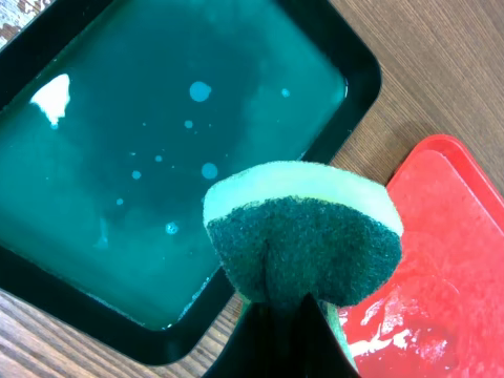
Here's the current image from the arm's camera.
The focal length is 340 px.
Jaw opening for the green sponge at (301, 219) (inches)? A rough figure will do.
A grasp on the green sponge at (301, 219) requires a jaw opening of about 2 inches.
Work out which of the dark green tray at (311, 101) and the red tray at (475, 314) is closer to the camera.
In this photo, of the dark green tray at (311, 101) and the red tray at (475, 314), the one closer to the camera is the dark green tray.
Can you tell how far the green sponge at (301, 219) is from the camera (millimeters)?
Measured from the camera, the green sponge at (301, 219) is 76 millimeters away.
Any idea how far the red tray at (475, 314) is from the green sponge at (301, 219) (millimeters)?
Straight-line distance, the red tray at (475, 314) to the green sponge at (301, 219): 390 millimeters.
